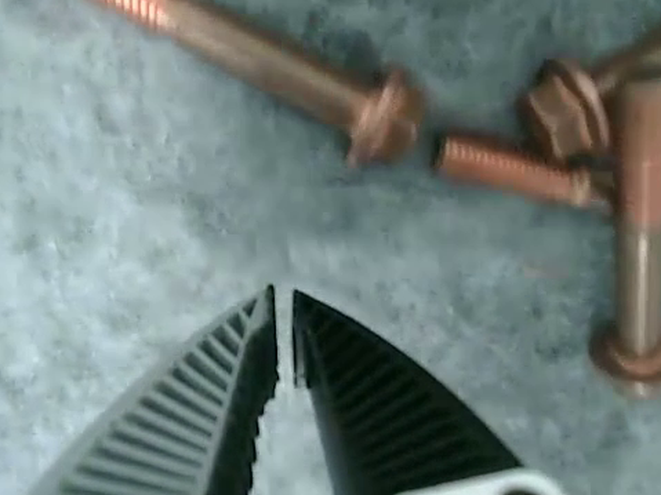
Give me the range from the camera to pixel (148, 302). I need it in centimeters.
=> Roughly 14.6 cm.
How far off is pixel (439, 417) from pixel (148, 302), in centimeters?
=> Roughly 8.0 cm.
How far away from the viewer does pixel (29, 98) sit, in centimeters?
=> Roughly 12.7 cm.
